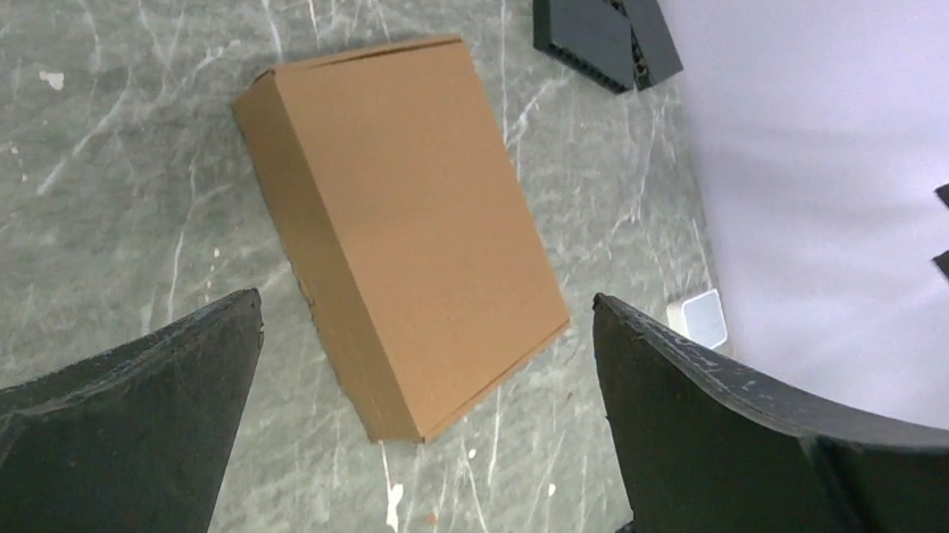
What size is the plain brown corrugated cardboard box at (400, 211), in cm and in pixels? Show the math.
True size ≈ 26.0 cm
Opposite edges: (339, 55), (475, 401)
Size in the image = √((475 − 339)² + (401 − 55)²) = 372 px
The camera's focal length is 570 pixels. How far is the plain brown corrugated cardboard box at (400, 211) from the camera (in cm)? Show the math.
Distance = focal length × true size / size in the image = 570 × 26.0 / 372 = 39.8 cm
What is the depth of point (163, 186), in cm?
36.0
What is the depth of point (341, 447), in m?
0.405
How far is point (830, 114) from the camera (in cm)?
74.9
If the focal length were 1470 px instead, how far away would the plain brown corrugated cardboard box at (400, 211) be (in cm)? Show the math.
Distance = focal length × true size / size in the image = 1470 × 26.0 / 372 = 102.7 cm
